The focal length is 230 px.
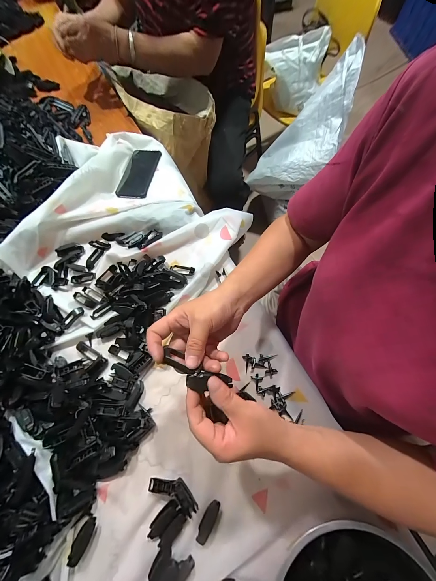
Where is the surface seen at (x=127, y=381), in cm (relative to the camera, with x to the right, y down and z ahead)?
(-15.8, 15.9, 39.8)

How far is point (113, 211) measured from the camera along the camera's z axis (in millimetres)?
507

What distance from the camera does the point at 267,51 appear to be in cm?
85.3

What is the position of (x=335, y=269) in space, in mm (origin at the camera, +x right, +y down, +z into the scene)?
(132, -23, 255)

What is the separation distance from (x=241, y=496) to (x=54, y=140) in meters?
0.84

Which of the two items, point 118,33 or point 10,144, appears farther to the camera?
point 118,33

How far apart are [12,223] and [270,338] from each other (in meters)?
0.60

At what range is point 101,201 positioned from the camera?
20.94 inches

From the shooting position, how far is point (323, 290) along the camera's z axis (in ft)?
0.91

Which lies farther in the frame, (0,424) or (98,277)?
(98,277)

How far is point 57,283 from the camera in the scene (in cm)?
48.1

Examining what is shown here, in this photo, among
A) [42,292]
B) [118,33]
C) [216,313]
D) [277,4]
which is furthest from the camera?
[277,4]

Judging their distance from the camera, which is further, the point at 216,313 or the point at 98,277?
the point at 98,277

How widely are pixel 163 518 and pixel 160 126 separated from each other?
80.2 cm

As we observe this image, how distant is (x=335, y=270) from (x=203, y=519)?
1.281 feet

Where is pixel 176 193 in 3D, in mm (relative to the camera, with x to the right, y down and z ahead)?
(-97, -230, 539)

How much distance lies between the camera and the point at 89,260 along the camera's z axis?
0.49 m

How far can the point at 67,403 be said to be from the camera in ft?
1.24

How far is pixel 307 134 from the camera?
33.21 inches

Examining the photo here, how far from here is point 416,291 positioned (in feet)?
0.69

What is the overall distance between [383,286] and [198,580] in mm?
448

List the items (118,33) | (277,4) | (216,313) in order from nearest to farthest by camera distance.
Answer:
1. (216,313)
2. (118,33)
3. (277,4)

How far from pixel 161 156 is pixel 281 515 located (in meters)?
0.75
